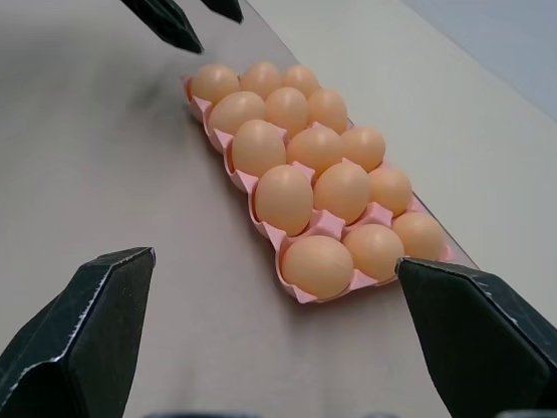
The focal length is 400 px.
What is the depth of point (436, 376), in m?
0.085
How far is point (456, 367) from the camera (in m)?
0.077
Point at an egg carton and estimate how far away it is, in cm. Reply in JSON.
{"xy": [324, 223], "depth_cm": 26.0}
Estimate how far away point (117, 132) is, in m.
0.316
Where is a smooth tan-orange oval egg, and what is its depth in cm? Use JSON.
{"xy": [317, 265], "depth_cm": 22.6}
